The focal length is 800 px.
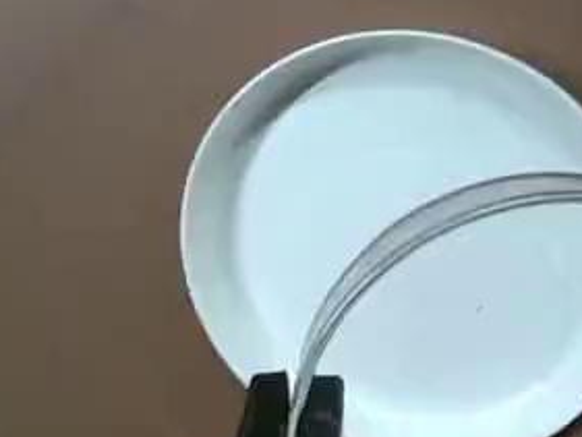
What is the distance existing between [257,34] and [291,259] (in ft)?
0.318

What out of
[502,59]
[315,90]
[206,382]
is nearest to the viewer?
[502,59]

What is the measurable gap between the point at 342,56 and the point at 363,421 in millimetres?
159

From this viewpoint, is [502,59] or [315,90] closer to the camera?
[502,59]

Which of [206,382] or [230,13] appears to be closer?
[230,13]

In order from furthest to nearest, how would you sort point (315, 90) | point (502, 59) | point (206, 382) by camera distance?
1. point (206, 382)
2. point (315, 90)
3. point (502, 59)

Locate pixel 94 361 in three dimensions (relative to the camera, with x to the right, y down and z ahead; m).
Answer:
(-0.093, 0.067, 0.401)

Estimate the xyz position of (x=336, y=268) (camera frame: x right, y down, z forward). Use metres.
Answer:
(0.020, 0.020, 0.342)

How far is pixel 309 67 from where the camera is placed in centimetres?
30.5

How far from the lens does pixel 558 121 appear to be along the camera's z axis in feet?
0.925

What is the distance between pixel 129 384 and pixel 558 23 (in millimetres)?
258

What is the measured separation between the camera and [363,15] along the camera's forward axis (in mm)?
300

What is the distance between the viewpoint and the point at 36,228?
0.382 meters

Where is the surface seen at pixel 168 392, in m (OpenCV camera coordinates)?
(-0.057, 0.081, 0.396)

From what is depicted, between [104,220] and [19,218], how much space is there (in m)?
0.044

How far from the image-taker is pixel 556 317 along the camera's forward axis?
31.9cm

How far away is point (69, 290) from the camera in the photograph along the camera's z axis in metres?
0.390

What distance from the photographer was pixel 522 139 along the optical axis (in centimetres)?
29.6

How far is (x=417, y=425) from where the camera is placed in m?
0.350

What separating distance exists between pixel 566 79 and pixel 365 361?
14.8 centimetres

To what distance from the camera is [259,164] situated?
33.5 centimetres

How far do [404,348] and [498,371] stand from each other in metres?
0.040

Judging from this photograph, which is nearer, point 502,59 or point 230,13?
point 502,59
